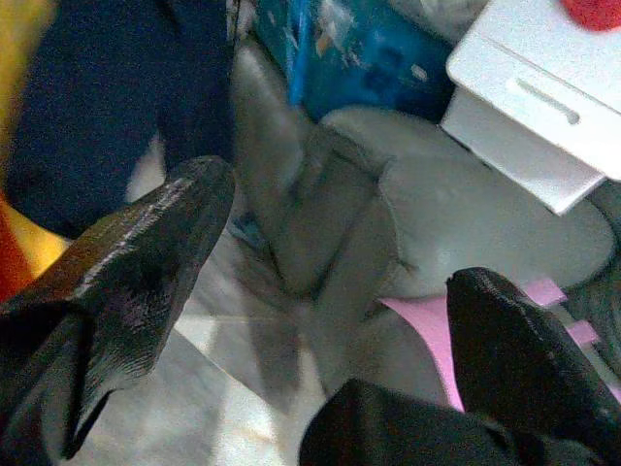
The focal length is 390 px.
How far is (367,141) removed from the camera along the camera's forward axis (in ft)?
2.25

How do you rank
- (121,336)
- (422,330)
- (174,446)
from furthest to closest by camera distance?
(174,446) → (422,330) → (121,336)

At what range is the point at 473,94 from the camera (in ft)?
2.23

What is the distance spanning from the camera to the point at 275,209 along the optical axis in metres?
0.93

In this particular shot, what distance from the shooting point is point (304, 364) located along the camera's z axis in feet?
2.80

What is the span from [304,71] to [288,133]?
0.475 feet

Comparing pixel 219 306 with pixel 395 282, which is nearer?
pixel 395 282

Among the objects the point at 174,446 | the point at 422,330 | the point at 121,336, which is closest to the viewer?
the point at 121,336

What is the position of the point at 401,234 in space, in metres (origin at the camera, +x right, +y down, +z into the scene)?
(0.126, 0.009, 0.548)

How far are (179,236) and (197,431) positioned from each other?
74.8 cm

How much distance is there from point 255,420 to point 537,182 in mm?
676

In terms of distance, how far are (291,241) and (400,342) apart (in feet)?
1.42

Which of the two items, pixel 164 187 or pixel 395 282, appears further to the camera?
pixel 395 282

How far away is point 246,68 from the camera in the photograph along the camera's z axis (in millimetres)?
1041

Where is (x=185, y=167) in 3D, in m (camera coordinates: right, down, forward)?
(-0.027, -0.013, 0.085)

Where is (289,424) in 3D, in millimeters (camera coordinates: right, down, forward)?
(-41, 379, 756)

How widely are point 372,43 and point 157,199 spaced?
2.510ft

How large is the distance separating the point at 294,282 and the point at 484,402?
0.84 metres

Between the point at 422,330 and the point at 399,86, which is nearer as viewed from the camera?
the point at 422,330

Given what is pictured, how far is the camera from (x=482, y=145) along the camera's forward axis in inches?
29.16

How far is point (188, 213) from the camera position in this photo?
7.3 centimetres

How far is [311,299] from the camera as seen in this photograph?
888 millimetres

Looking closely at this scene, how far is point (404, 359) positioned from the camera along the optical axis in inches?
19.83
